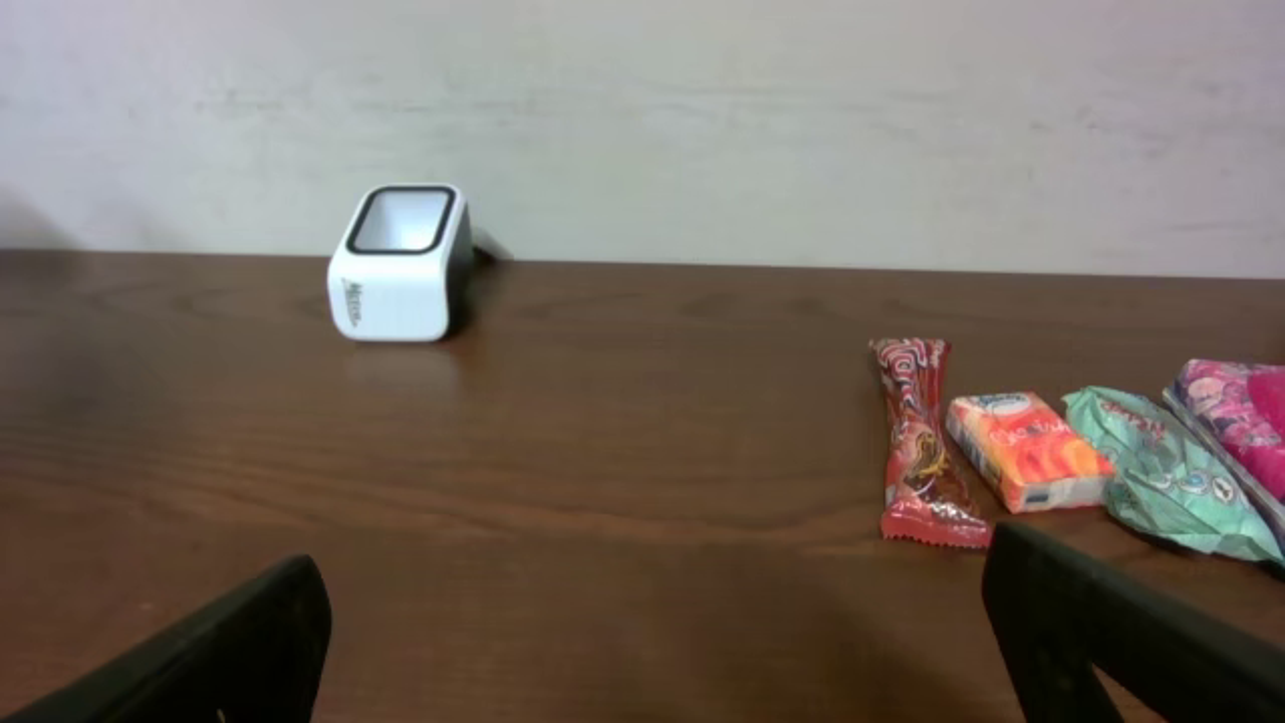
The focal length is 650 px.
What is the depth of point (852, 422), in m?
0.40
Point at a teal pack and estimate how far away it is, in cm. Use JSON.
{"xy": [1175, 499], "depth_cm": 29.9}
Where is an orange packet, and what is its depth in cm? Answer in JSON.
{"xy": [1047, 470], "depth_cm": 32.6}
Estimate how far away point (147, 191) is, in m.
0.62
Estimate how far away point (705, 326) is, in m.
0.51
